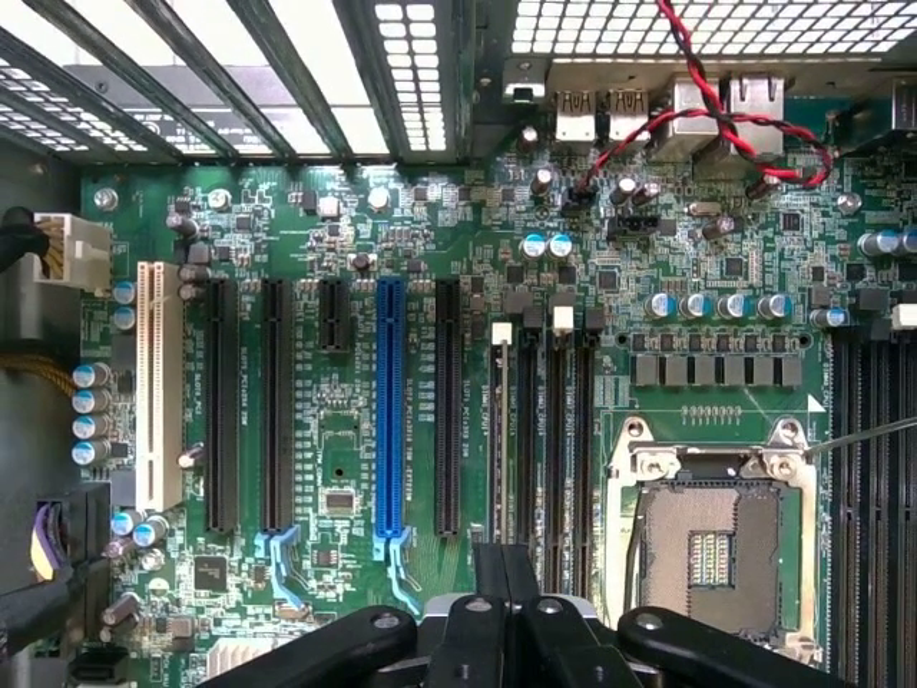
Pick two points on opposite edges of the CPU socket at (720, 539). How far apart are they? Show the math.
True span ~ 7.6 cm
Edge pixels: (607, 538), (815, 540)
Span in the image = sqrt((815 - 607)**2 + (540 - 538)**2) = 208 px
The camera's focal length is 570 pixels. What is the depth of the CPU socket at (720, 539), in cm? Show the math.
Depth = focal length * true span / span in the image = 570 * 7.6 / 208 = 20.8 cm
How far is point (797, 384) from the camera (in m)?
0.197
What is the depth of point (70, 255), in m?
0.183
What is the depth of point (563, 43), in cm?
16.1
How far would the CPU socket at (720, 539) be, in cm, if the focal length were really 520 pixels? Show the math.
Depth = focal length * true span / span in the image = 520 * 7.6 / 208 = 19.0 cm
